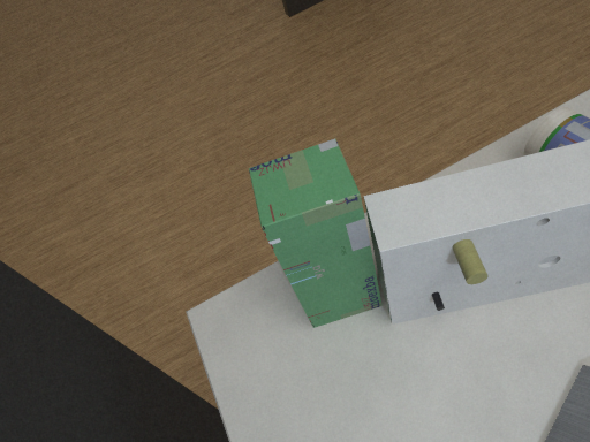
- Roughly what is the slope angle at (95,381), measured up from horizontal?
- 90°.
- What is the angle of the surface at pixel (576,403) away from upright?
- 54°.
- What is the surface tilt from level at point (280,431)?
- 0°.
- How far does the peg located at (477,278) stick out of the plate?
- 2.8 centimetres.
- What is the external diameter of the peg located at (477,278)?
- 1.4 centimetres.
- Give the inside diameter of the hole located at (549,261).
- 1.7 centimetres.
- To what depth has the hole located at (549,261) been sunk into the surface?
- 0.4 centimetres.
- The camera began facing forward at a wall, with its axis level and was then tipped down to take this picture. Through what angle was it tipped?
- 50°.
